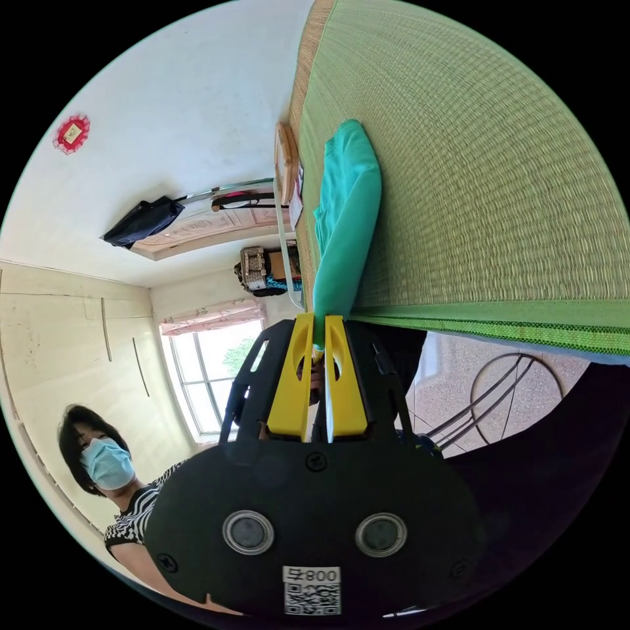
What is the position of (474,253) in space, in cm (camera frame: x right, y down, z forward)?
(15.6, -6.7, 13.7)

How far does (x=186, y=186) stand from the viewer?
3.472 ft

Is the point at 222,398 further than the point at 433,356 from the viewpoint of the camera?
Yes

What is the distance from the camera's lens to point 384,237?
28.3 cm

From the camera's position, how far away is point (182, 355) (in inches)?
138.52

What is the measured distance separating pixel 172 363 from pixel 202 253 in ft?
8.944

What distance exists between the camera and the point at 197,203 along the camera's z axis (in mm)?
1290

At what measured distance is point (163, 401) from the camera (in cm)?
296.1

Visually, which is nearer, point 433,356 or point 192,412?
point 433,356

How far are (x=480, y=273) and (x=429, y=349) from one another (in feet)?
3.683

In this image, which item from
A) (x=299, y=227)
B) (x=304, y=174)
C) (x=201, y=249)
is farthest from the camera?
(x=201, y=249)

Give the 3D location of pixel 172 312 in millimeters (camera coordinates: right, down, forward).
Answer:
(-3163, -205, 3287)

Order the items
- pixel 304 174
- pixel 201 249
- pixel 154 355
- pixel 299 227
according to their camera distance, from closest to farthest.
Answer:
pixel 304 174 → pixel 299 227 → pixel 201 249 → pixel 154 355

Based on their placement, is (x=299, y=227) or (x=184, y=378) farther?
(x=184, y=378)

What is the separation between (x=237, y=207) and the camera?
1.435 m

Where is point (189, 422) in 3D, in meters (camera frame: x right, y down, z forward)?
(-3.127, 2.477, 3.483)

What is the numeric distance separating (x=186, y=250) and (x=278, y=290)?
5.626 ft

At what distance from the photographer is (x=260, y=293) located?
329.1cm

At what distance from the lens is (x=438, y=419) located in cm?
104.0

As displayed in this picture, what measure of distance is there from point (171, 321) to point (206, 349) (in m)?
0.992

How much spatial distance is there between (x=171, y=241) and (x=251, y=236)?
115.4 cm

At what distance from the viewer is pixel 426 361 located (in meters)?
1.121

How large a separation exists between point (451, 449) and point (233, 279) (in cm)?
403.9
